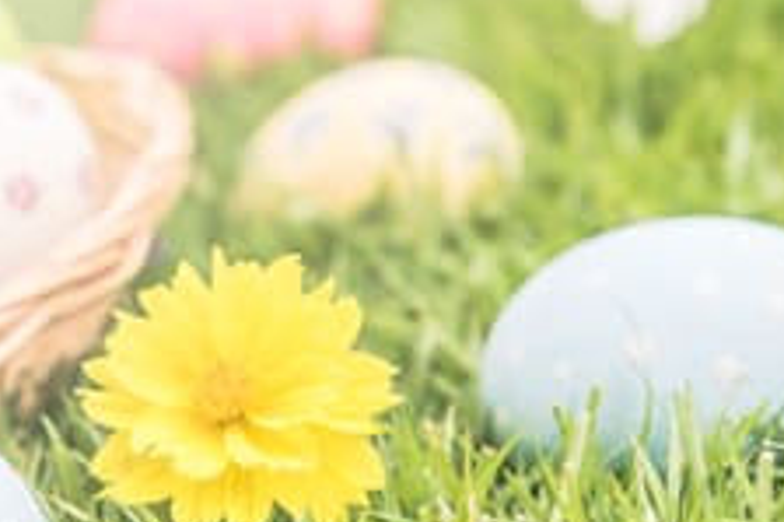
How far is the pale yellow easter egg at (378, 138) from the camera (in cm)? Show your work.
Edge pixels: (242, 156), (522, 143)
True span ≈ 5.1 cm
Span in the image = √((522 - 242)² + (156 - 143)²) = 280 px
Focal length ≈ 3050 px
Distance from the camera = focal length · true span / span in the image = 3050 · 5.1 / 280 = 55.6 cm
